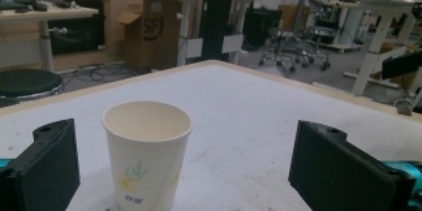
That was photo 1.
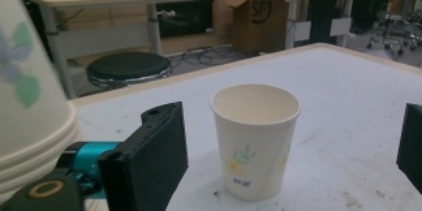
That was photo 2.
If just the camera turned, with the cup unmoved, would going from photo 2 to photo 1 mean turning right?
Yes

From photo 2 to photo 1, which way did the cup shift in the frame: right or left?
Left

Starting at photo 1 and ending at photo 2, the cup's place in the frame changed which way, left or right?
Right

